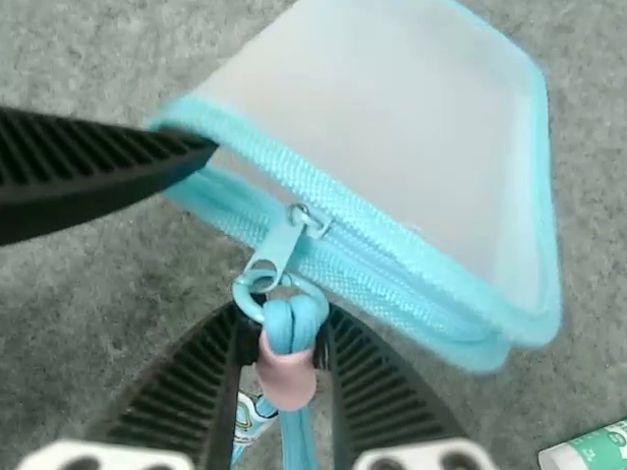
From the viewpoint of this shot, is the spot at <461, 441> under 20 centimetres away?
Yes.
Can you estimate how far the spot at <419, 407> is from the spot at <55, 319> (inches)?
Roughly 7.3 inches.
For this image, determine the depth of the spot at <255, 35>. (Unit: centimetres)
Roughly 25.7 centimetres.
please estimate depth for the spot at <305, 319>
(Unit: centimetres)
Roughly 11.7 centimetres.
